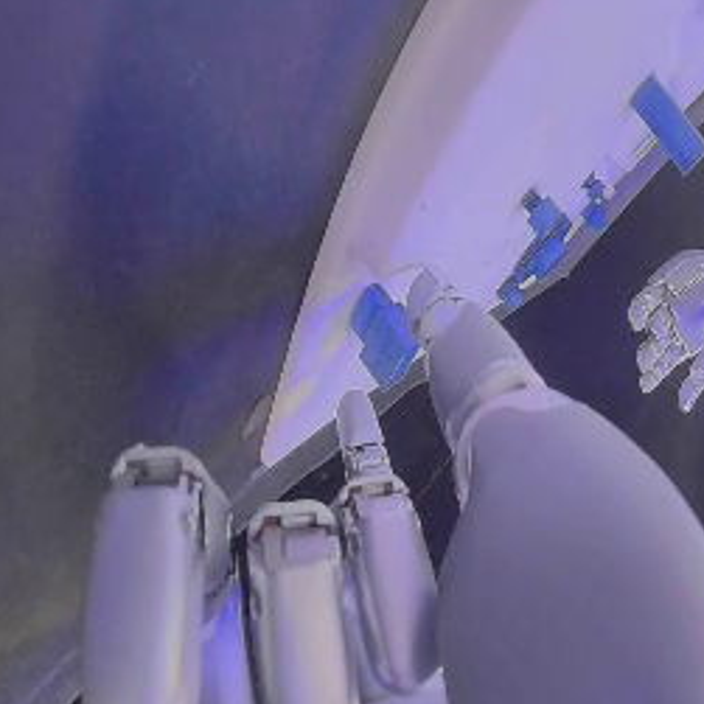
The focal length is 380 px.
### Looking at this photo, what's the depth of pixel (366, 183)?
8.9 centimeters.

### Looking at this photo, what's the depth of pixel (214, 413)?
12.4 centimeters.

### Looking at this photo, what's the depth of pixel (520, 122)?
8.9 centimeters.

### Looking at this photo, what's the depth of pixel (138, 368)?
8.4 centimeters.

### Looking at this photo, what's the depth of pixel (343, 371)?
18.1 centimeters.

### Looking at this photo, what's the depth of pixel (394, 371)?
12.6 centimeters.

